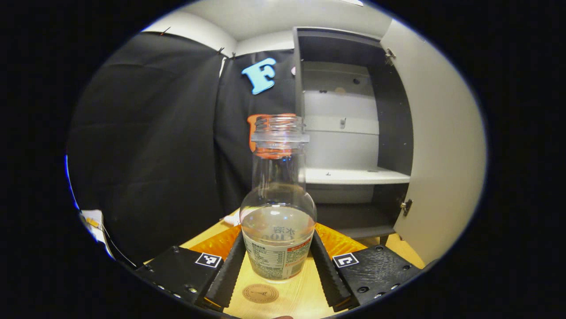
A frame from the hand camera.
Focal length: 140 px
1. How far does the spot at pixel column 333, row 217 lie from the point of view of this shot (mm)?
Approx. 412 mm
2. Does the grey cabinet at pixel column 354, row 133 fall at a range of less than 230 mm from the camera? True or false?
False
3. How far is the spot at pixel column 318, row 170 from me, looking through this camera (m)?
Approx. 0.448 m
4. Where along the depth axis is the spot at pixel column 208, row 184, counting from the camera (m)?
Approx. 0.794 m
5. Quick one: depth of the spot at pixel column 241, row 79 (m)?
Approx. 0.840 m
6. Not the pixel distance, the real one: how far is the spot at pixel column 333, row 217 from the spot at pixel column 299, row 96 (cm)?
Approx. 42.7 cm
